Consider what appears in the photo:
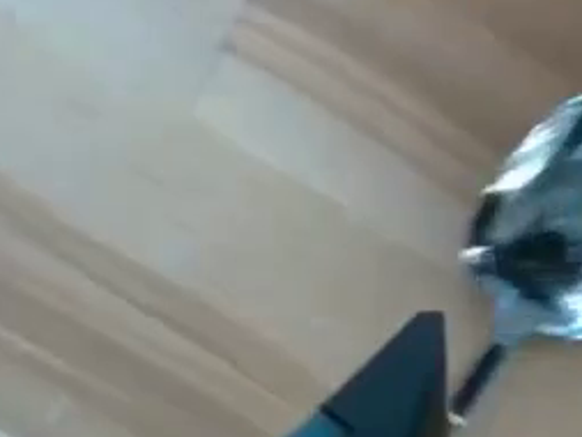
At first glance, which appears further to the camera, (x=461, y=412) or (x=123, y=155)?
(x=123, y=155)

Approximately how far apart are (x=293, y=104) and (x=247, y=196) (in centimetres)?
2.3

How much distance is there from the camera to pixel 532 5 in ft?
0.484

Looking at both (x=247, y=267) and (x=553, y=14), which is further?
(x=247, y=267)

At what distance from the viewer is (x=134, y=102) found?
0.183 m

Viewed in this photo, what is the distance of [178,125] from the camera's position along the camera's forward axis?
17.9 cm

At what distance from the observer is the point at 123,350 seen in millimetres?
186

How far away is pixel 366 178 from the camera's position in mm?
163

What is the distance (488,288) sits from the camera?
146 mm

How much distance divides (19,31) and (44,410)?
9.0 centimetres

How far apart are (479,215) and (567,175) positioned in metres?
0.021

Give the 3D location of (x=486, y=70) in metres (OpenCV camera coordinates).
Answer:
(0.041, -0.031, 0.152)

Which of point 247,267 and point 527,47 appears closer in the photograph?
point 527,47

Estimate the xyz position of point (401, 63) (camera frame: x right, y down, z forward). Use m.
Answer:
(0.024, -0.033, 0.159)

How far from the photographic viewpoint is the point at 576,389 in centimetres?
14.7

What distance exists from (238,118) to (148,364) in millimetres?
61

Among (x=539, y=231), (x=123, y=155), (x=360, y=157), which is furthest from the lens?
(x=123, y=155)

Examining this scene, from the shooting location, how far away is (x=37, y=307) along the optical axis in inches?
7.66

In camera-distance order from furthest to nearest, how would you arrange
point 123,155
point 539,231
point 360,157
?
point 123,155 > point 360,157 > point 539,231

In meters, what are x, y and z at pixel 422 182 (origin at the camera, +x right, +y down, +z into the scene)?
(0.028, -0.008, 0.158)

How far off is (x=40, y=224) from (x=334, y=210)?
72 mm

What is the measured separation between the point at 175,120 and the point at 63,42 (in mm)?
34

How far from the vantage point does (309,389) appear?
0.169 meters
